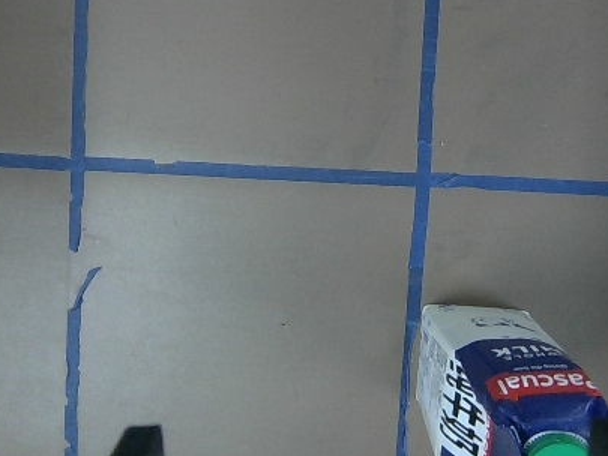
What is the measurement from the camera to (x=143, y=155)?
49.3cm

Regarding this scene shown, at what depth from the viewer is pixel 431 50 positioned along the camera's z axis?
1.545 ft

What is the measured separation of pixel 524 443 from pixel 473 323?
121 mm

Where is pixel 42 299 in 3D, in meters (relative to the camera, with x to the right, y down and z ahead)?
(-0.189, 0.051, 0.514)

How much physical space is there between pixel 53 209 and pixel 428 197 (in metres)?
0.268

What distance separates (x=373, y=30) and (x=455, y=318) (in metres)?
0.203

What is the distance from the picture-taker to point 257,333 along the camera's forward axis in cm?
51.1

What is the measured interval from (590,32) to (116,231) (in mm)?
361

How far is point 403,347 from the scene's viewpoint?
50.7 centimetres

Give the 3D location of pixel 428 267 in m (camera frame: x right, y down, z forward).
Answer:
(0.089, 0.028, 0.497)

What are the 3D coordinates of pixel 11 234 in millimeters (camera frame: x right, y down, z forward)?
(-210, 4, 507)

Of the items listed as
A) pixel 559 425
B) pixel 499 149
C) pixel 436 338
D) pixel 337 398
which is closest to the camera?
pixel 559 425

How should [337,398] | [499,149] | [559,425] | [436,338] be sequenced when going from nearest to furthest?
[559,425], [436,338], [499,149], [337,398]

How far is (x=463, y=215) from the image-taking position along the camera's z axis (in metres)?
0.489

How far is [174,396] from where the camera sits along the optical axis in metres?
0.521

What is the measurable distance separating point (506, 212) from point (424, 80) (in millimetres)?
110

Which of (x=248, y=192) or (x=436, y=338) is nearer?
(x=436, y=338)

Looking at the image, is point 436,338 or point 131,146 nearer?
point 436,338

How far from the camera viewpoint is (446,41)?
46.9 cm

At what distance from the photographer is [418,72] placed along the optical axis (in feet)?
1.555

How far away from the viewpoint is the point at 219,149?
49.0 cm

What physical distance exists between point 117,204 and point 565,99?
1.062 feet
